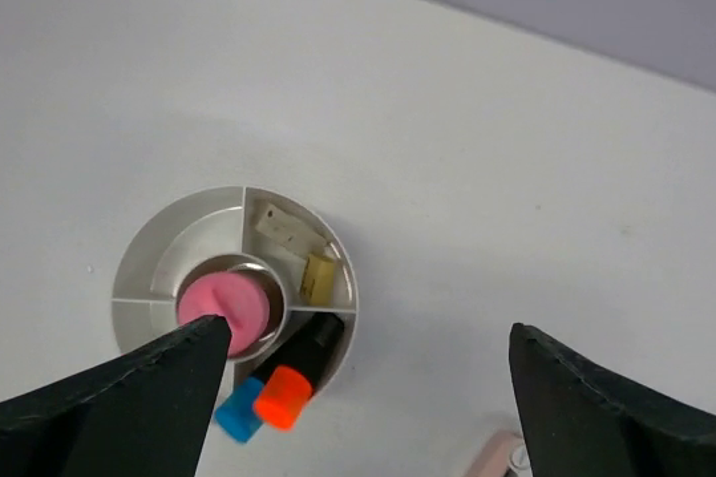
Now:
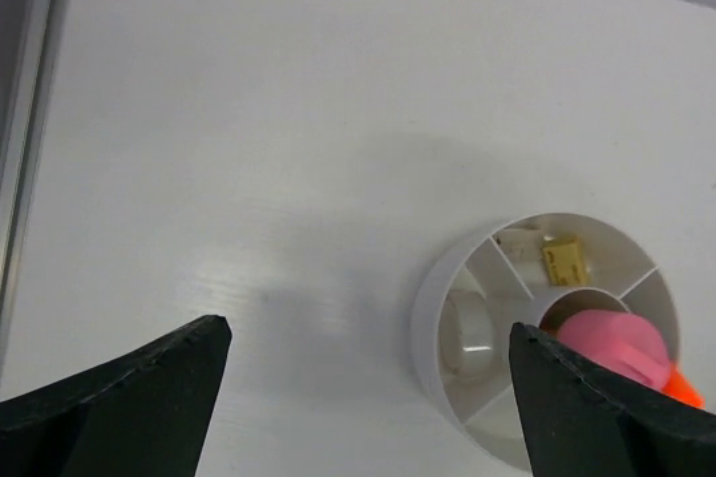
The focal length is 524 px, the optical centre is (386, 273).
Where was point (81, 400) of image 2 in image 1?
on the gripper
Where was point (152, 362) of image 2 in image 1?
on the gripper
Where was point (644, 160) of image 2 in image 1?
[468, 176]
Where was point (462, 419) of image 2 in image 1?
hidden
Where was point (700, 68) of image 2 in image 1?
[534, 95]
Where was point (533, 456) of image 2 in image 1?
on the gripper
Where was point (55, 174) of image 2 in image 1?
out of view
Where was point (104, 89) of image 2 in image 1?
out of view
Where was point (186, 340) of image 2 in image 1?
on the gripper
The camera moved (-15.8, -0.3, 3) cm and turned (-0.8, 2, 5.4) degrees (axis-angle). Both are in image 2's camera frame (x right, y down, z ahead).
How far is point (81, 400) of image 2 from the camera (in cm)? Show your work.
Match in image 1: it moves with the camera, so can't triangulate
Depth ≈ 8.6 cm
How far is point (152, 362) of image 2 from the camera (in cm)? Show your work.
Match in image 1: it moves with the camera, so can't triangulate
Depth ≈ 10.6 cm
